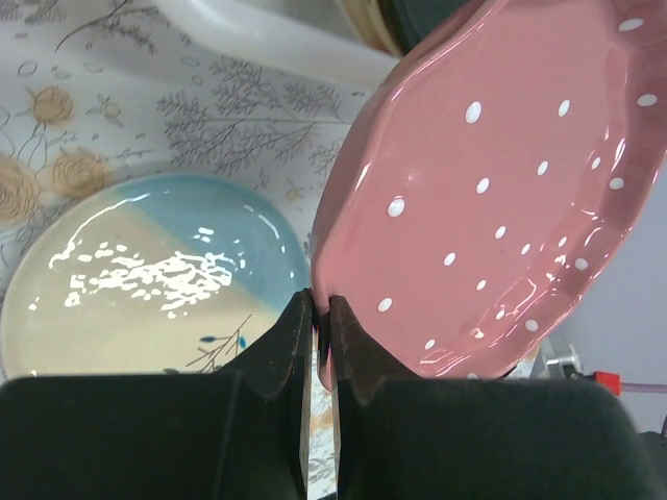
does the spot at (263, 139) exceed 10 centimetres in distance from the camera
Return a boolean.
true
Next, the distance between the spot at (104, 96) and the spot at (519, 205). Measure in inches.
9.1 inches
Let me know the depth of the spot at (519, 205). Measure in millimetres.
175 millimetres
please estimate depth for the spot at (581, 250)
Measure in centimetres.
21.9 centimetres
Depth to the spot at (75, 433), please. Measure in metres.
0.031 metres
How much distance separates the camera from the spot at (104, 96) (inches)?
9.2 inches
